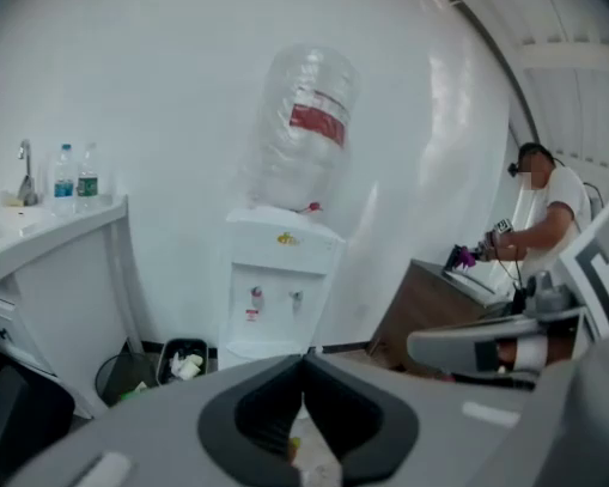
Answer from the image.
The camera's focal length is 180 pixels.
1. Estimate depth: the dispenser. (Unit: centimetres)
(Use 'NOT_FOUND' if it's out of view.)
44.8 centimeters
